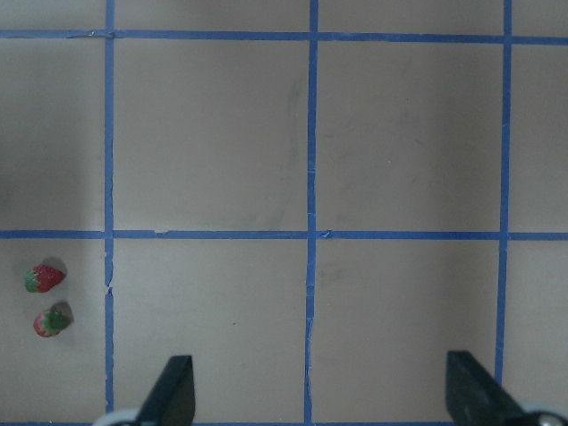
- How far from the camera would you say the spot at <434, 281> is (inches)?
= 20.0
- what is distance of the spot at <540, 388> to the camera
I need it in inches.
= 20.3
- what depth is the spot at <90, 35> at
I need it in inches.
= 19.1
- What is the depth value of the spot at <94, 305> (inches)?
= 19.7
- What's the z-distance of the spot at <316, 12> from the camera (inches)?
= 19.3
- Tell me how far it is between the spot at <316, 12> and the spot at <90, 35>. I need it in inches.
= 10.5
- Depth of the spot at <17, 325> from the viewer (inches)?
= 19.7
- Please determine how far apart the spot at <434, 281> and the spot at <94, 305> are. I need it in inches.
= 16.3
